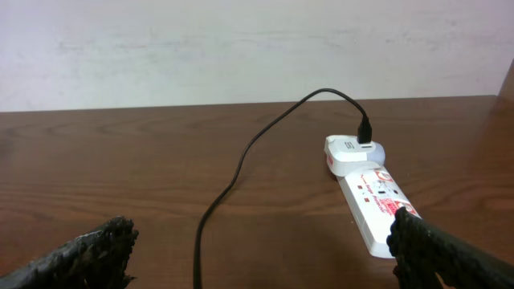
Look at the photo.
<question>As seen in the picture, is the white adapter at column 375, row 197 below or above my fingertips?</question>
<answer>The white adapter at column 375, row 197 appears above the fingertips in the picture.</answer>
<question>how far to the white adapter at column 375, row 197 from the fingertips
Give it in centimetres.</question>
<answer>Looks like 25.0 cm.</answer>
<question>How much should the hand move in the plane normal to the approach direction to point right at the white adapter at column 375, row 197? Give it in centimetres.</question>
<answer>The gripper should go 13.9 cm to the right and 11.0 cm down.</answer>
